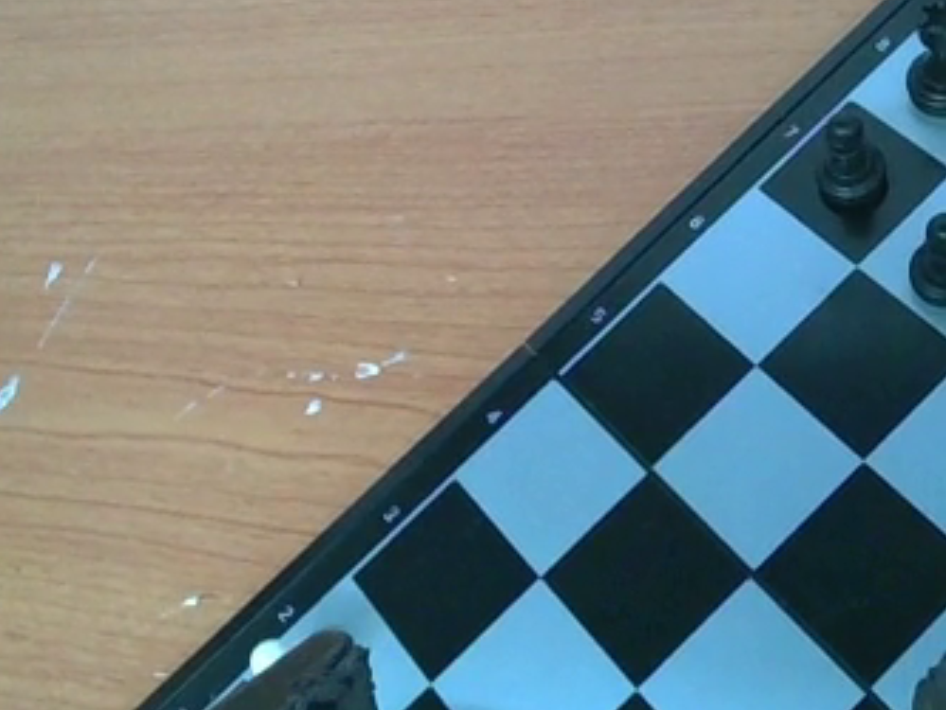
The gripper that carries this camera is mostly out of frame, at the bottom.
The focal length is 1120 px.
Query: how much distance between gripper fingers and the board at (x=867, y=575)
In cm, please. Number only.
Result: 13.1
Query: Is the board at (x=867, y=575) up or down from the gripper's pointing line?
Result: down
